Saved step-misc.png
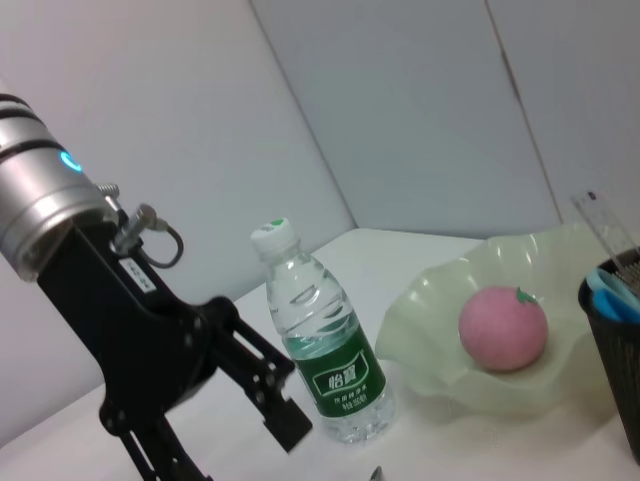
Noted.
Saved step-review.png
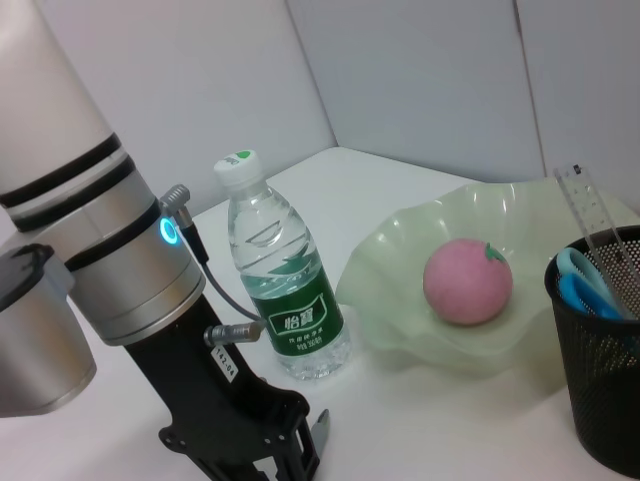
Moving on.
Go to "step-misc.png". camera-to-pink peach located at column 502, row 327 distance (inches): 17.2
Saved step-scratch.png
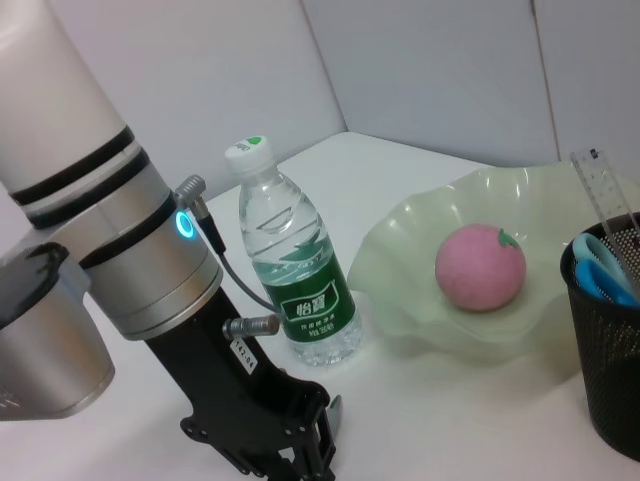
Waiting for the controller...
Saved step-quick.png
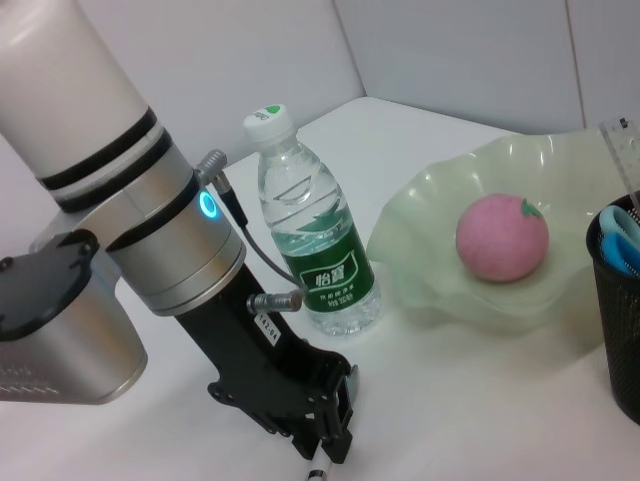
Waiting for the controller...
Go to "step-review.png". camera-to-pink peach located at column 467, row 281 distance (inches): 16.8
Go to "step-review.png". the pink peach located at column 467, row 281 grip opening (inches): 2.5
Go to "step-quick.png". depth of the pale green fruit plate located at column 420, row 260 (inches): 18.5
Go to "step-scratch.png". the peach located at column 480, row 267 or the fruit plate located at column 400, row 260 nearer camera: peach
